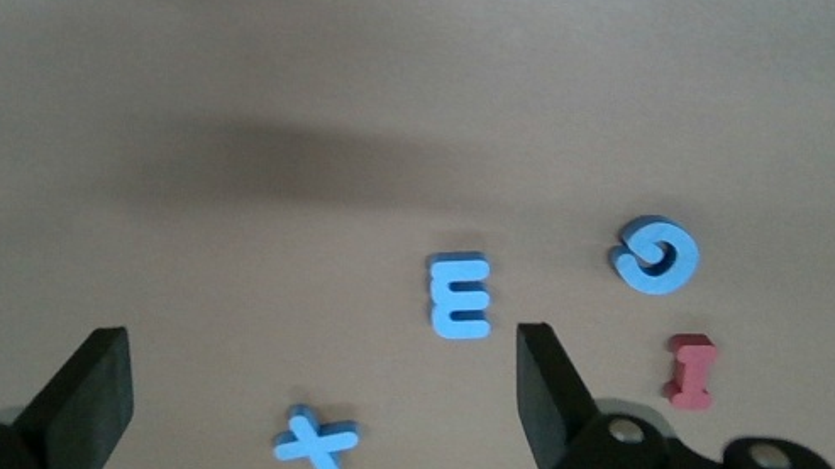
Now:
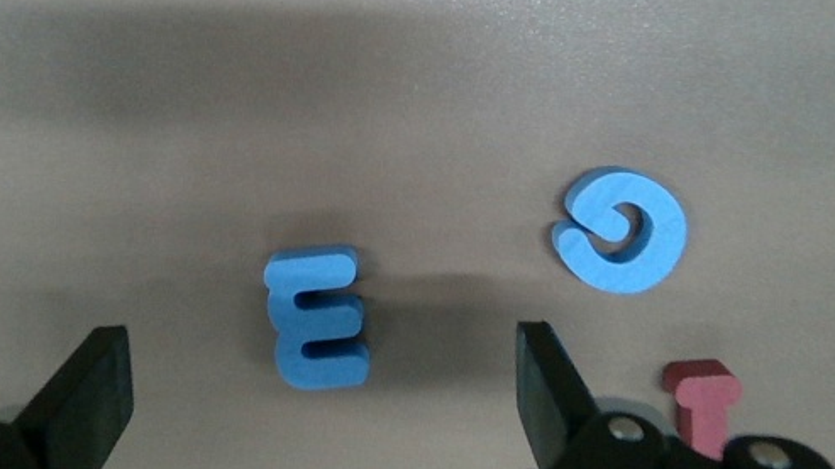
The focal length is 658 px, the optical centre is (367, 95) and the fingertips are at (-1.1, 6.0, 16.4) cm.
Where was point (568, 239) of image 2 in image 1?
[623, 260]
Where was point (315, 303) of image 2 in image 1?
[461, 288]
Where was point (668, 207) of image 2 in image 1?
[689, 246]
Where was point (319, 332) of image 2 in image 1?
[462, 305]
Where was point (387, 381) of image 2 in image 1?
[499, 336]
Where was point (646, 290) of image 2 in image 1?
[667, 293]
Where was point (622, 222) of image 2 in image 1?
[658, 252]
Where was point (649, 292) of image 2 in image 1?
[669, 294]
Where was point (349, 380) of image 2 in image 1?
[477, 334]
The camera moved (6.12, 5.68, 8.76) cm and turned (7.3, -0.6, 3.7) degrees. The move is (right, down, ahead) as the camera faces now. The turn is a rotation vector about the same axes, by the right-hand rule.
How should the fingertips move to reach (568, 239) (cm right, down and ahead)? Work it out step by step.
In image 1: (623, 260)
Lens distortion: small
With the camera's turn undone = (623, 260) rotated by (-7.3, 0.6, -3.7) degrees = (655, 335)
Disparity in y = 335 - 239 = 96 px
Pixels from centre = 335 - 95 = 240 px
Depth = (focal length * move down - pixels from centre * move ahead) / disparity = (658 * 5.68 - 240 * 8.76) / 96 = (3737.44 - 2102.4) / 96 = 1635.04 / 96 = 17.0 cm
Right of the camera = (x - centre x) * depth / focal length = (568 - 367) * 17.0 / 658 = 5.2 cm
Down from the camera = (y - centre y) * depth / focal length = (239 - 95) * 17.0 / 658 = 3.7 cm
From the fingertips = (right, down, depth) - fingertips = (5.2, 3.7, 17.0) - (-1.1, 6.0, 16.4) = (6.3, -2.3, 0.6) cm
Between the fingers? no
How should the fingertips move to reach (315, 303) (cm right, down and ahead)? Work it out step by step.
In image 1: (461, 288)
Lens distortion: small
With the camera's turn undone = (461, 288) rotated by (-7.3, 0.6, -3.7) degrees = (488, 376)
Disparity in x = 488 - 315 = 173 px
Pixels from centre = 488 - 367 = 121 px
Depth = (focal length * move right - pixels from centre * move ahead) / disparity = (658 * 6.12 - 121 * 8.76) / 173 = (4026.96 - 1059.96) / 173 = 2967 / 173 = 17.2 cm
Right of the camera = (x - centre x) * depth / focal length = (315 - 367) * 17.2 / 658 = -1.4 cm
Down from the camera = (y - centre y) * depth / focal length = (303 - 95) * 17.2 / 658 = 5.4 cm
From the fingertips = (right, down, depth) - fingertips = (-1.4, 5.4, 17.2) - (-1.1, 6.0, 16.4) = (-0.3, -0.6, 0.8) cm
Between the fingers? maybe
